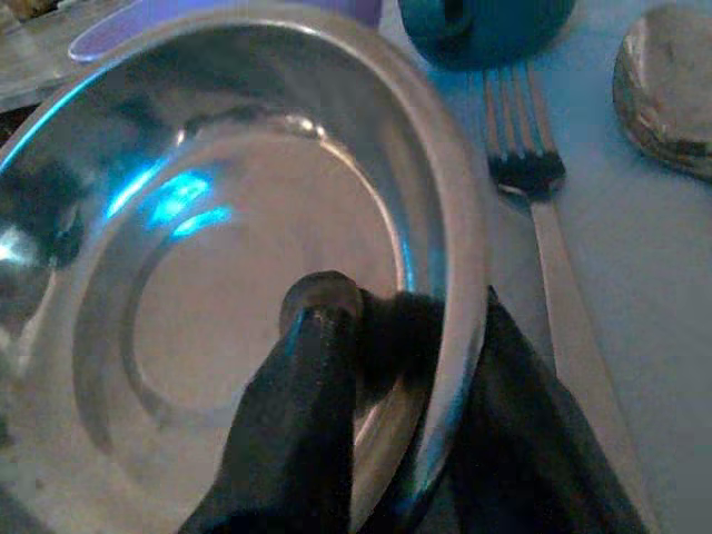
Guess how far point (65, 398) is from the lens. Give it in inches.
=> It's 5.5 inches away.
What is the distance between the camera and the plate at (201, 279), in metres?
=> Around 0.139 metres.
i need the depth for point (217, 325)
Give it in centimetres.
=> About 13.0 centimetres.
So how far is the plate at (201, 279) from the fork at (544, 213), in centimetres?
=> The distance is about 10.0 centimetres.
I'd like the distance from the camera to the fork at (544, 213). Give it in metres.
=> That's 0.115 metres.
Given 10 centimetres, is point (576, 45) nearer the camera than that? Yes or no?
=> no
